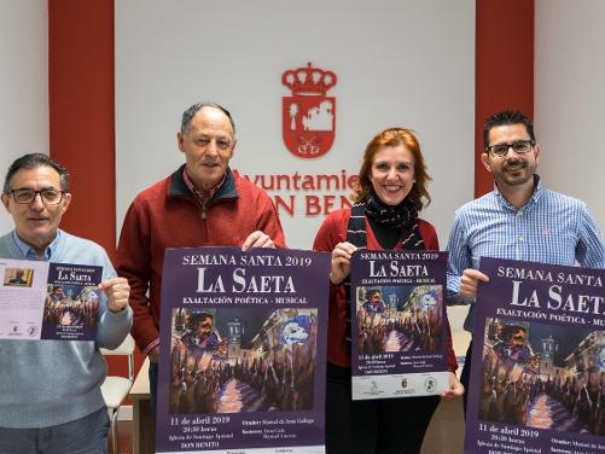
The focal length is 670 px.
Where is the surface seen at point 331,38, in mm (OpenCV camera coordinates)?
(187, -1218, 4341)

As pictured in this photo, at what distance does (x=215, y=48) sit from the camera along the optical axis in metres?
4.31

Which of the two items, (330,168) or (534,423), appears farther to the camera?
(330,168)

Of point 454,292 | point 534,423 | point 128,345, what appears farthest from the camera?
point 128,345

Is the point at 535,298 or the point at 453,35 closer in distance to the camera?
the point at 535,298

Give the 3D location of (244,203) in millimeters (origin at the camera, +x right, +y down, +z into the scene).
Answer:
(-194, -79, 2260)

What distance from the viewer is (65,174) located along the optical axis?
6.55 ft

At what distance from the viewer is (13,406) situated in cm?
186

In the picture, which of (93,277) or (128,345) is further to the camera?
(128,345)

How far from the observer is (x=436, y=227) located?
448 cm

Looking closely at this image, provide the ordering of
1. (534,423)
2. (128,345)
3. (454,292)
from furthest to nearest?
(128,345)
(454,292)
(534,423)

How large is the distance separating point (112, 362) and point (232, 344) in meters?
2.97

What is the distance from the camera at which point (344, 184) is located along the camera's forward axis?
4.42m

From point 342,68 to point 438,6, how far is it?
0.74m

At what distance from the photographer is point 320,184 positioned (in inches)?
174

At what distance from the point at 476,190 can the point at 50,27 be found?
9.74 ft

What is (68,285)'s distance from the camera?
1.82 meters

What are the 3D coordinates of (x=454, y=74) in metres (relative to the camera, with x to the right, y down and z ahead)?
(0.99, -0.99, 4.37)

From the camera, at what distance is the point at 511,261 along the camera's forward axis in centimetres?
177

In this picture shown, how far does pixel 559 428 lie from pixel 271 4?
3.35m

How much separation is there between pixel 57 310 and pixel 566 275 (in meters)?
1.35

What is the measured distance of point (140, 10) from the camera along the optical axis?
14.0 ft

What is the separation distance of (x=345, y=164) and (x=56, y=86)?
1935mm
